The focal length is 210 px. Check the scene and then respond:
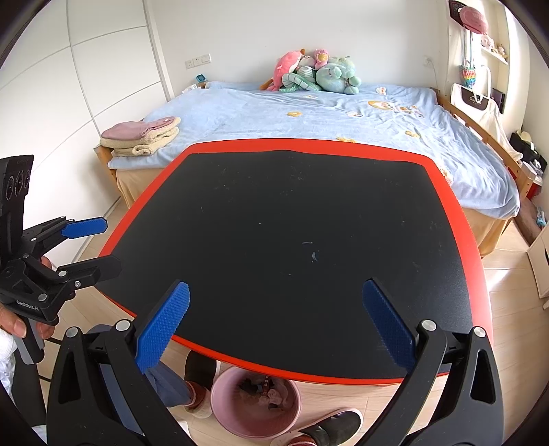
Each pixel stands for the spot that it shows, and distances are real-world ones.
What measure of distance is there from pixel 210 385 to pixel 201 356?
0.106 metres

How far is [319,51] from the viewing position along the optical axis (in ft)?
3.429

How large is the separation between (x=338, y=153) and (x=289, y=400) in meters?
0.682

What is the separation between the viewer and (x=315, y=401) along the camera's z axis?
45.5 centimetres

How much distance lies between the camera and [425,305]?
206 millimetres

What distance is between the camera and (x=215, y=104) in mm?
1021

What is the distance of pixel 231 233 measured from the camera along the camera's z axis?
33.3 cm

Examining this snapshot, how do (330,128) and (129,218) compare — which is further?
(330,128)

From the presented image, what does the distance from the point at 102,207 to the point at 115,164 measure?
61.0 centimetres

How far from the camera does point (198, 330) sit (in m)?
0.228

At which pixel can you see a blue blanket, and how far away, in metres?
(308, 113), 0.841 metres

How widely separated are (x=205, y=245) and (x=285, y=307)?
16.1 centimetres

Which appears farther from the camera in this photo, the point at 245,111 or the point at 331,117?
the point at 245,111

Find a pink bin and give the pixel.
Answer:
(223, 414)

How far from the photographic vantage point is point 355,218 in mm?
324

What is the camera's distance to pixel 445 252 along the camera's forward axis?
0.819 feet

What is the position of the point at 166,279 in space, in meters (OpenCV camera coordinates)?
(-0.163, 0.086, 0.284)

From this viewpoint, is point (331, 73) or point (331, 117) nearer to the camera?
point (331, 117)

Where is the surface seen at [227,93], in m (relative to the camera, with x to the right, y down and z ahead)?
(-0.301, -0.836, 1.160)
